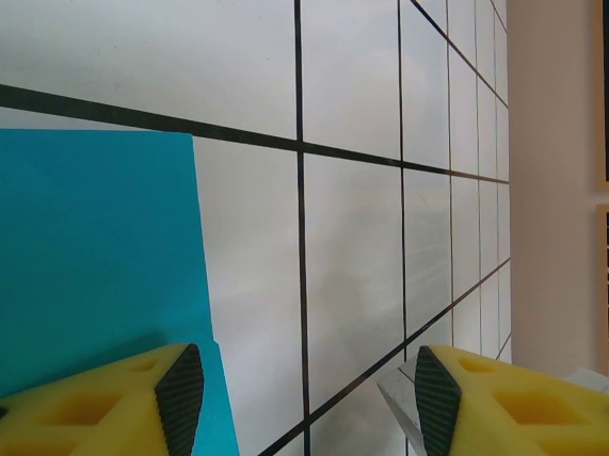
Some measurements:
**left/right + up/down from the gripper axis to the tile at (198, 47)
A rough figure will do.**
left by 3 cm and up by 6 cm

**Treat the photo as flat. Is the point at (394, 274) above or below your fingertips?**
above

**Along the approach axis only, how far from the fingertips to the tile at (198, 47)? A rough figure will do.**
5 cm

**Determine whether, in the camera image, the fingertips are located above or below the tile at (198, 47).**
below

